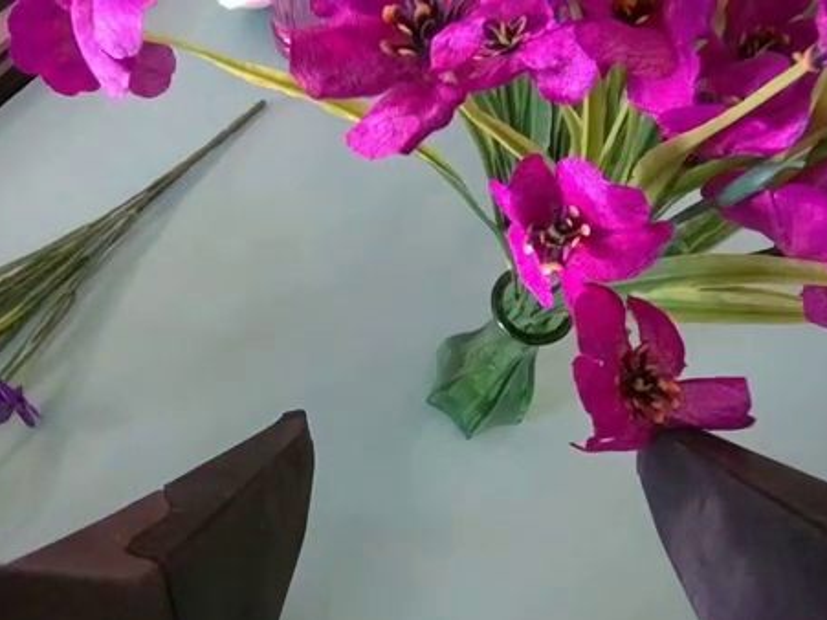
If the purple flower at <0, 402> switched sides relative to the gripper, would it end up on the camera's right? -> yes
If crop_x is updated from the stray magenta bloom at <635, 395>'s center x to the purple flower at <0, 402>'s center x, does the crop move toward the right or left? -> left
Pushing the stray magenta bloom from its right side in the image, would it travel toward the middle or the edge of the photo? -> the middle
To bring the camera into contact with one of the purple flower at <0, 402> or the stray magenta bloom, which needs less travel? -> the stray magenta bloom
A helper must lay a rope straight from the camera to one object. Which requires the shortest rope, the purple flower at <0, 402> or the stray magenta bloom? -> the stray magenta bloom
